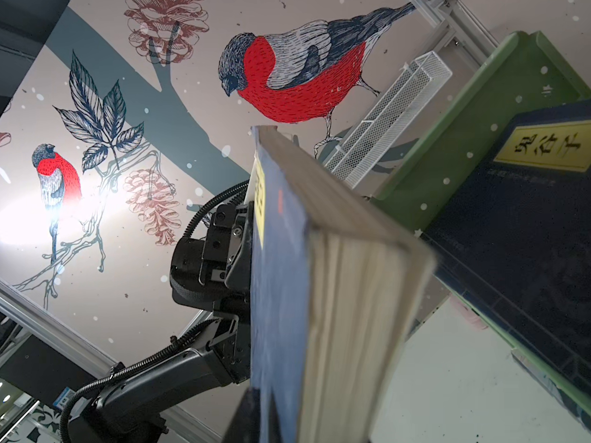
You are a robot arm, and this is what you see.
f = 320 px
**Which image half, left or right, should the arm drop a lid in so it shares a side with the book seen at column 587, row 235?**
right

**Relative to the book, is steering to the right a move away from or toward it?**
toward

